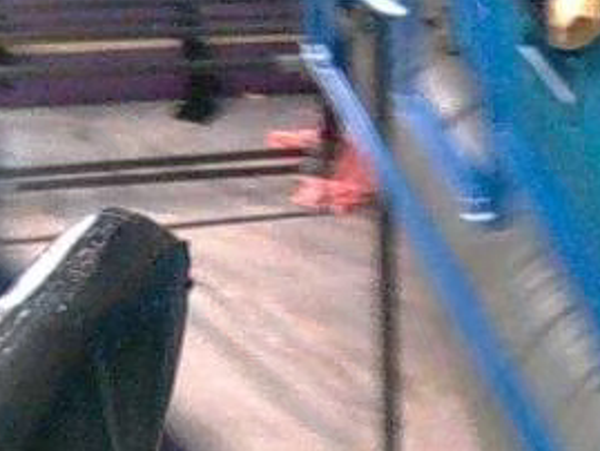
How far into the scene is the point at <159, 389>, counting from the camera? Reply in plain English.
Relative to the camera, the point at <159, 389> sits at a depth of 9.3 cm.
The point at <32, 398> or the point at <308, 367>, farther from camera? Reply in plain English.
Between the point at <32, 398> and the point at <308, 367>, the one lying at greater depth is the point at <308, 367>.
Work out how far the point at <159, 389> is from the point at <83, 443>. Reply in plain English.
The actual distance between the point at <159, 389> and the point at <83, 443> is close to 1.9 cm.
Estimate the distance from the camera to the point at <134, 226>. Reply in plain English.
The camera sees the point at <134, 226> at a depth of 9.2 cm.
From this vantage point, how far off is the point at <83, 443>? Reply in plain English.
The distance between the camera and the point at <83, 443> comes out to 7.4 cm.
